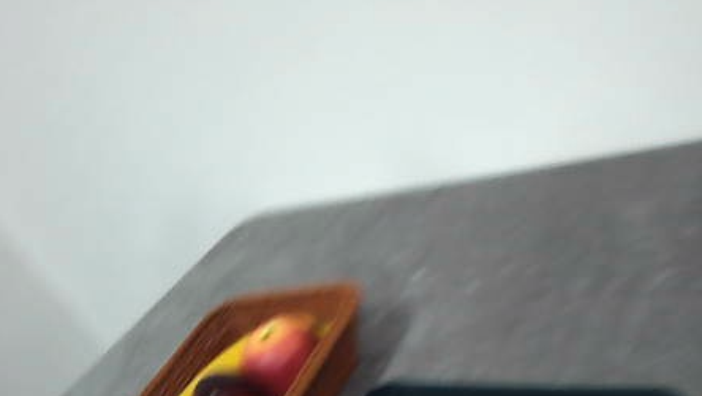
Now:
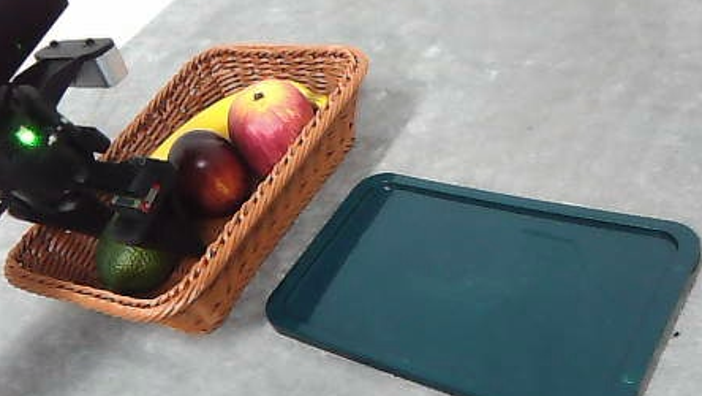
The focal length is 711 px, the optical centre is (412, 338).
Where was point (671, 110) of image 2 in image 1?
[635, 293]
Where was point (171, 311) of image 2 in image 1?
out of view
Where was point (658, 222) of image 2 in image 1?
[646, 389]
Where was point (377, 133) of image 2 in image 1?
[377, 350]
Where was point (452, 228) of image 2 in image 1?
out of view
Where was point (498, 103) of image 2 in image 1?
[483, 309]
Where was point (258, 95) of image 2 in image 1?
[267, 335]
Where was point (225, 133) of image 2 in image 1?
[239, 372]
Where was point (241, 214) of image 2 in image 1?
out of view
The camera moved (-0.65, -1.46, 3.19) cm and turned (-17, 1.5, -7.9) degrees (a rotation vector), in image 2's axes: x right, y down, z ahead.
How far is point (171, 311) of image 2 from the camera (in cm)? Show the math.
Same point in image 1: out of view, so can't triangulate
Depth ~ 46.0 cm
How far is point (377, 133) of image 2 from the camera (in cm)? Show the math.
Same point in image 1: (377, 350)
Lens distortion: small
With the camera's turn undone = (377, 350) rotated by (17, -1.5, 7.9) degrees = (370, 128)
Shift in x = 370 - 377 = -7 px, too small to triangulate
Depth ~ 61.3 cm
